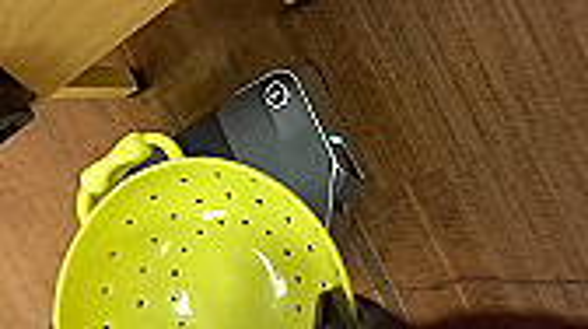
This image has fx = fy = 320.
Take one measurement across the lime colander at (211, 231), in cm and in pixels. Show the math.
Real size ≈ 11.2 cm
Opposite edges: (78, 231), (327, 231)
Apparent size = 327 − 78 = 249 px
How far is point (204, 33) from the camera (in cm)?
103.8
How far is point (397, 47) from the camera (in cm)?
84.1
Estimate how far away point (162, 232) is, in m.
0.16
